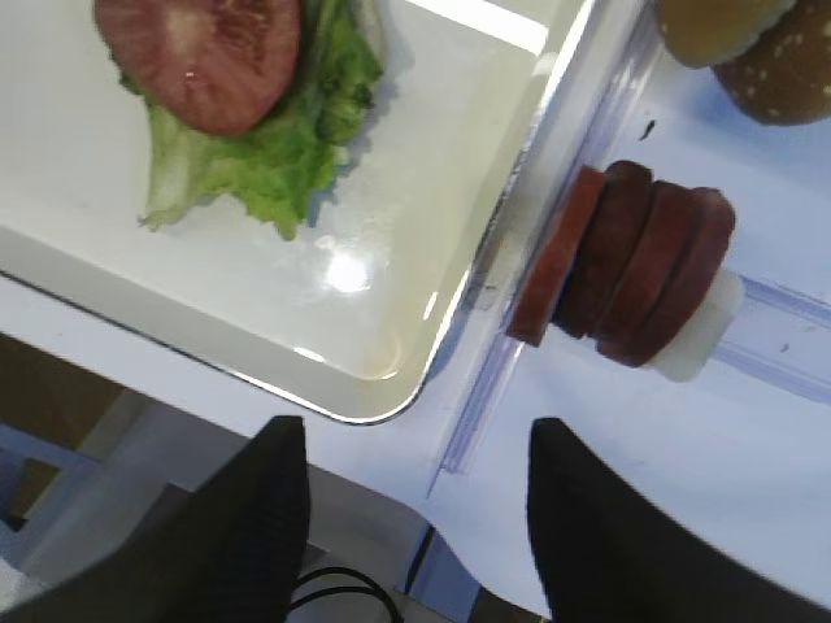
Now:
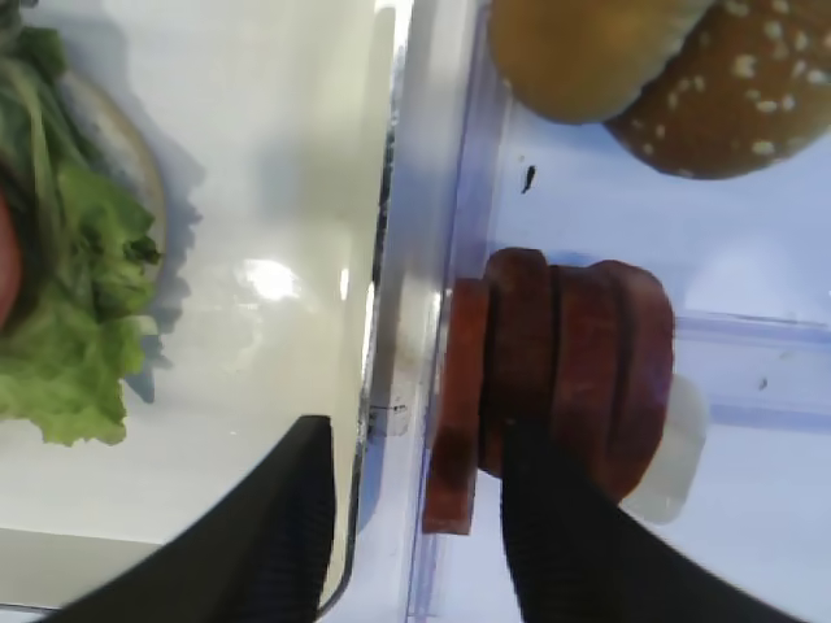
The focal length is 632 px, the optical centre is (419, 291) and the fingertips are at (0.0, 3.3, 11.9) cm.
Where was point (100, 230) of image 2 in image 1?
[346, 70]
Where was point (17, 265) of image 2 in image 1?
[291, 71]
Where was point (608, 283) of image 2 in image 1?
[693, 192]
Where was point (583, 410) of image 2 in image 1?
[652, 264]
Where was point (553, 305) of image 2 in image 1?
[650, 196]
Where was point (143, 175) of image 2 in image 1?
[377, 48]
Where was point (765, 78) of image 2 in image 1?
out of view
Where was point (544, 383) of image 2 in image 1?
[629, 243]
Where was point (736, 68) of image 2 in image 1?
[825, 29]
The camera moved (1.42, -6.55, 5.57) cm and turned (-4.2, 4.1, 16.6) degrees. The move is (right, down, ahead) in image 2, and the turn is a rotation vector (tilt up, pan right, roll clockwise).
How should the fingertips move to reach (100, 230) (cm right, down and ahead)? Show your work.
Same point in image 1: (346, 70)
Lens distortion: small
With the camera's turn undone = (346, 70) rotated by (4.2, -4.1, -16.6) degrees = (228, 52)
Shift in y = 52 - 230 = -178 px
Pixels from centre = 52 - 291 = -239 px
Depth = (focal length * move down - pixels from centre * move ahead) / shift = (632 * (-6.55) - (-239) * 5.57) / (-178) = (-4139.6 - (-1331.23)) / (-178) = -2808.37 / (-178) = 15.8 cm
Right of the camera = (x - centre x) * depth / focal length = (100 - 419) * 15.8 / 632 = -8.0 cm
Down from the camera = (y - centre y) * depth / focal length = (230 - 291) * 15.8 / 632 = -1.5 cm
From the fingertips = (right, down, depth) - fingertips = (-8.0, -1.5, 15.8) - (0.0, 3.3, 11.9) = (-8.0, -4.8, 3.9) cm
Would the fingertips close on that exact spot? no
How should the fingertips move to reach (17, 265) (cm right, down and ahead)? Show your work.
Same point in image 1: (291, 71)
Lens distortion: small
With the camera's turn undone = (291, 71) rotated by (4.2, -4.1, -16.6) degrees = (172, 68)
Shift in y = 68 - 265 = -197 px
Pixels from centre = 68 - 291 = -223 px
Depth = (focal length * move down - pixels from centre * move ahead) / shift = (632 * (-6.55) - (-223) * 5.57) / (-197) = (-4139.6 - (-1242.11)) / (-197) = -2897.49 / (-197) = 14.7 cm
Right of the camera ≈ -9.2 cm
Down from the camera ≈ -0.6 cm
From the fingertips = (right, down, depth) - fingertips = (-9.2, -0.6, 14.7) - (0.0, 3.3, 11.9) = (-9.2, -3.9, 2.8) cm
Would the fingertips close on that exact spot? no
